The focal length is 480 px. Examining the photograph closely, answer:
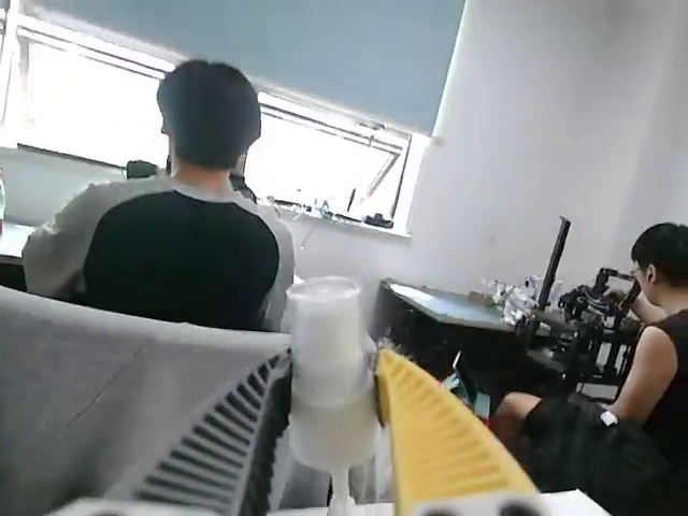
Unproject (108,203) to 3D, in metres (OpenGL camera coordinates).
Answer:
(-0.440, 0.103, -0.903)

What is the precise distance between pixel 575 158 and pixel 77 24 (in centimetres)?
246.0

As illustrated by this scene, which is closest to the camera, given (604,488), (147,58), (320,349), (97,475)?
(320,349)

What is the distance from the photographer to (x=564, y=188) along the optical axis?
107.15 inches

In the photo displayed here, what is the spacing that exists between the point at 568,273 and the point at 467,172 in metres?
0.894

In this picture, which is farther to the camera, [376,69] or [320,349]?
[376,69]

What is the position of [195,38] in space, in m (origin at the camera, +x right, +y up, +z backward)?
(-0.589, 0.867, -1.909)

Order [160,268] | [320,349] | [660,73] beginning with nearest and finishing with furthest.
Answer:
[320,349], [160,268], [660,73]

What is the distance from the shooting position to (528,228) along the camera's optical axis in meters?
2.703

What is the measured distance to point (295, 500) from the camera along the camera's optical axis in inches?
24.32

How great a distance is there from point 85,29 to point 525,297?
2.146m

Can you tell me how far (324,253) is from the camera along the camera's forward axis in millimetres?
2374

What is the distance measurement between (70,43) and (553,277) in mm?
2226

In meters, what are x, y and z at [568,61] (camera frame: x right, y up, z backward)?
(1.182, 1.051, -2.590)

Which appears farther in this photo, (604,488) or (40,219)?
(40,219)

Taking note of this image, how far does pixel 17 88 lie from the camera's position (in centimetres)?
191.2

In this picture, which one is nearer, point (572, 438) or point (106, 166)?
point (572, 438)

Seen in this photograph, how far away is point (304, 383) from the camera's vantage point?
12.0 centimetres

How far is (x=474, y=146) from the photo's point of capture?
251.9 cm

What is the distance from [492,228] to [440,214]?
33.3cm

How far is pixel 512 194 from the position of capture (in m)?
2.638

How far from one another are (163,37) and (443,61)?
123.0cm

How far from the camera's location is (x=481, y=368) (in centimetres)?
230.8
